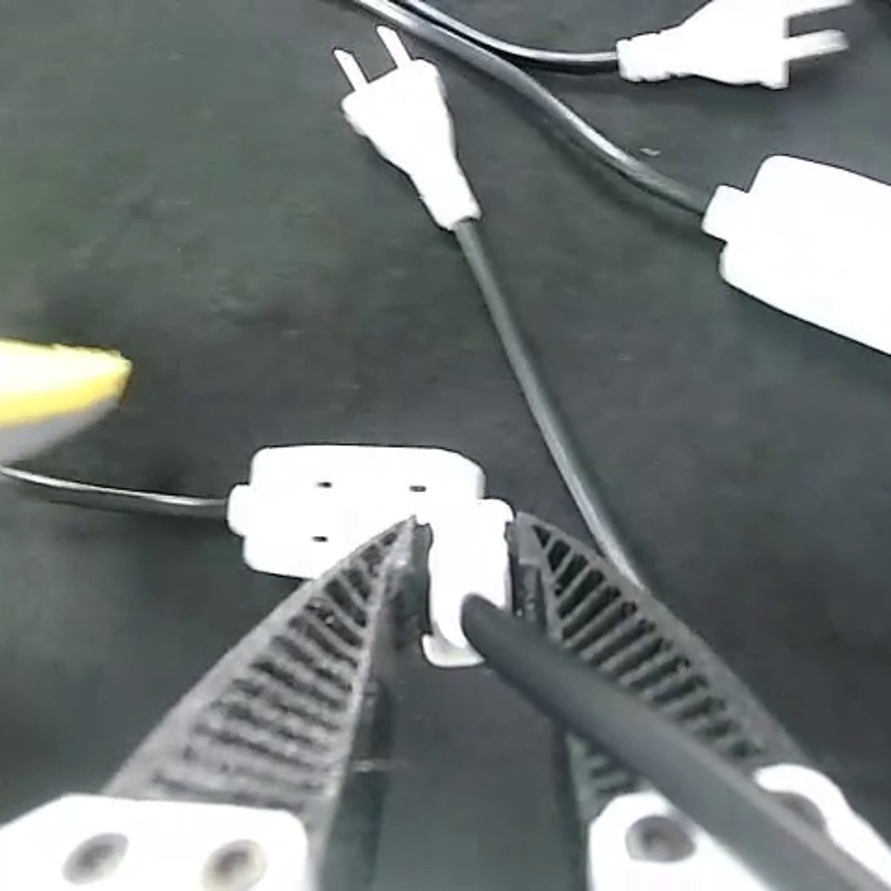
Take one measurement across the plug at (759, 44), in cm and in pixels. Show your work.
Real size ≈ 5.8 cm
Opposite edges: (617, 44), (847, 44)
Size in the image = 847 - 617 = 230 px
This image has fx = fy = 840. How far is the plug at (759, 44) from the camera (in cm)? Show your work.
Depth = focal length × real size / size in the image = 840 × 5.8 / 230 = 21.2 cm
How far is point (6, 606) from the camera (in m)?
0.22
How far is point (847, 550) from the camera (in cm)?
19.4
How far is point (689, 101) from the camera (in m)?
0.22
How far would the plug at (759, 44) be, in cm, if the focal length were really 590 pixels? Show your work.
Depth = focal length × real size / size in the image = 590 × 5.8 / 230 = 14.9 cm
